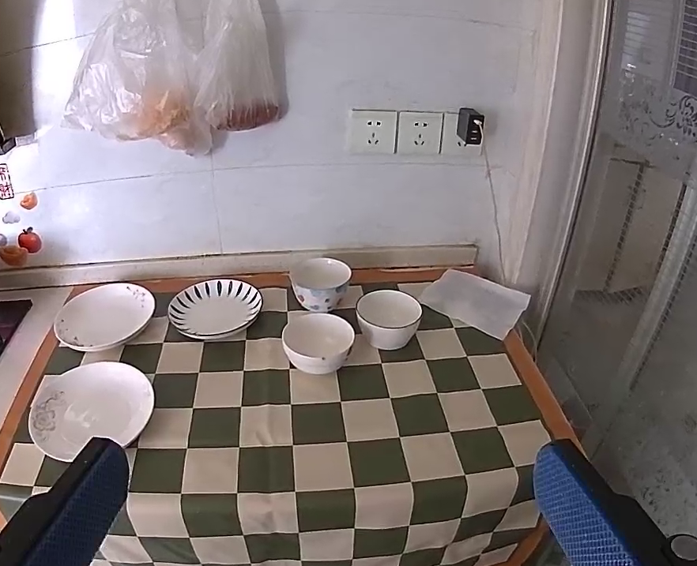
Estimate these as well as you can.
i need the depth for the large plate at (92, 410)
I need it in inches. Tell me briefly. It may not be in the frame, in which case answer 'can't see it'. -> Estimated at 27.8 in.
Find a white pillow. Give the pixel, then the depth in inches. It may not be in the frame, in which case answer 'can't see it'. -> can't see it
